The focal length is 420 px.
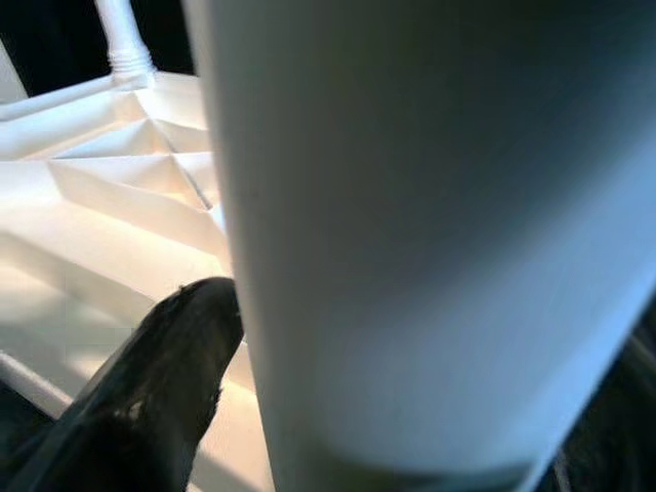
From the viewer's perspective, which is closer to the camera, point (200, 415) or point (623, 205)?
point (623, 205)

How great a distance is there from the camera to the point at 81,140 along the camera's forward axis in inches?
12.85

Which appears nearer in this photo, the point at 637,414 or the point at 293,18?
the point at 293,18

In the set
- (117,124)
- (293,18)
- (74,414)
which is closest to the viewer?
(293,18)

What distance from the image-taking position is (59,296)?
20.4 cm

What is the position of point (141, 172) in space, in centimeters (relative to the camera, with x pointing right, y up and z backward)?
(-11.3, 4.0, -24.9)

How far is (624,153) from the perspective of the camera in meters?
0.04

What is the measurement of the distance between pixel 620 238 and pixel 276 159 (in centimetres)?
3.8

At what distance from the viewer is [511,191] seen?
47 millimetres

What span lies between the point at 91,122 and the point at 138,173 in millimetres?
131

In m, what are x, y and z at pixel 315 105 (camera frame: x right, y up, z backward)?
(-0.001, 0.012, -0.038)

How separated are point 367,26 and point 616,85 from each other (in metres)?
0.02

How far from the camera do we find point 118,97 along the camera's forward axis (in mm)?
357

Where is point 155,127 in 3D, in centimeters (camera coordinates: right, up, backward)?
(-13.7, 8.8, -32.4)

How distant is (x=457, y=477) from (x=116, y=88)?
420mm

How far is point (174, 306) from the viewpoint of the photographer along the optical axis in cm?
7.2

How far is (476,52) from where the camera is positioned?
0.04 metres

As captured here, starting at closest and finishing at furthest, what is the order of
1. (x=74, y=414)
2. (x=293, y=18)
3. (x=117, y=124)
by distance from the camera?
1. (x=293, y=18)
2. (x=74, y=414)
3. (x=117, y=124)

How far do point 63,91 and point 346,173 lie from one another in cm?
40.6

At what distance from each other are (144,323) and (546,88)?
0.224 ft

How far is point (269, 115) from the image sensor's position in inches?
1.67

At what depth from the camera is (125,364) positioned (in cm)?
6.2

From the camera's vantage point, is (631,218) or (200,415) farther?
(200,415)
